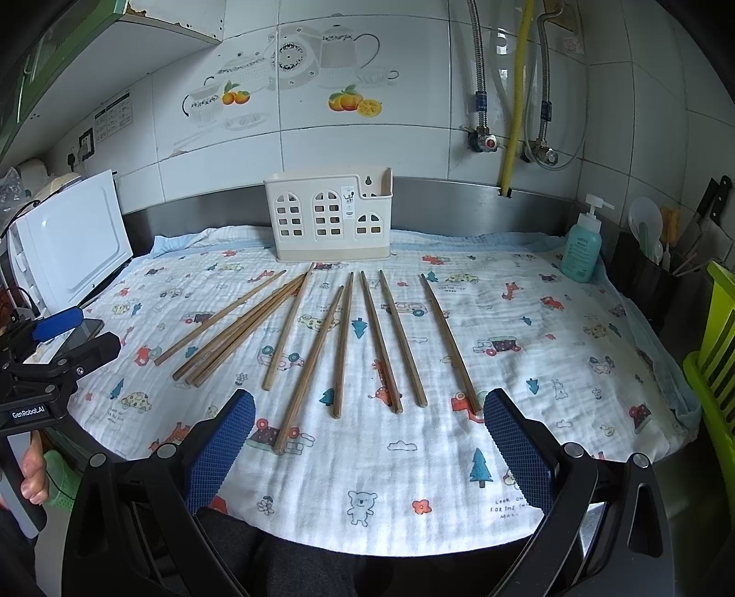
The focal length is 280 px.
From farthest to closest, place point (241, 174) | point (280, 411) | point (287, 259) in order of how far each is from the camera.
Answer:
point (241, 174) > point (287, 259) > point (280, 411)

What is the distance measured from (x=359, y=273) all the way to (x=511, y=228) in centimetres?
36.0

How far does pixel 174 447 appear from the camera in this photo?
2.48 inches

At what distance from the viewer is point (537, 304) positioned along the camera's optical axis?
1.137 feet

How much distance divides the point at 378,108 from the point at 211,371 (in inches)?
20.08

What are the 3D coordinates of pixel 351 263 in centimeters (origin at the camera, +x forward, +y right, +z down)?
(44.3, -2.4, -7.8)

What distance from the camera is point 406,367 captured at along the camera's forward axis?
0.882ft

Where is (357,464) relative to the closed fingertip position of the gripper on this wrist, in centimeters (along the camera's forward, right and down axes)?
(5.9, -0.8, 7.6)

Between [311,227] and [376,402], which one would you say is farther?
[311,227]

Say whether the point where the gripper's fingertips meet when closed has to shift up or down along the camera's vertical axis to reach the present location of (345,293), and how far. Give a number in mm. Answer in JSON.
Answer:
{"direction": "up", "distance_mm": 61}

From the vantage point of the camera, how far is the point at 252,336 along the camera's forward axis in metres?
0.308

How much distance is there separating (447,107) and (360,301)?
41.3 centimetres

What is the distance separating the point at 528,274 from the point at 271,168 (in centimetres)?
52.6

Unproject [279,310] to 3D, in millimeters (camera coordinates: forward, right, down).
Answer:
(347, -110, -2)

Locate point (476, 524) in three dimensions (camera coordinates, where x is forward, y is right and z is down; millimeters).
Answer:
(142, 75, 145)

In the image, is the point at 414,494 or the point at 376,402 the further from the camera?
the point at 376,402

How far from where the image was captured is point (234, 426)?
8.7 cm

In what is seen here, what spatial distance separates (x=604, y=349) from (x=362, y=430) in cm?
31.9

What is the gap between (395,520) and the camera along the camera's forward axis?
15.2 cm

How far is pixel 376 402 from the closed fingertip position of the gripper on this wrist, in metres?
0.116

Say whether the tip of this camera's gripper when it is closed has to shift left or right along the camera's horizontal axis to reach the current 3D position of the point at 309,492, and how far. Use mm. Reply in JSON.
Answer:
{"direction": "left", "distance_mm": 42}

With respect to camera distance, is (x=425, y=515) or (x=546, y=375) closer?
(x=425, y=515)

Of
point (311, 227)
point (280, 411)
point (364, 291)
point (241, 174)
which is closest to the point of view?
point (280, 411)

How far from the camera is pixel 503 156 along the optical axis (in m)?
0.464

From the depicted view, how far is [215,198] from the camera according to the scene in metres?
0.510

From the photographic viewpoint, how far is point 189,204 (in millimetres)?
514

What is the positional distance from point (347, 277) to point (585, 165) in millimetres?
590
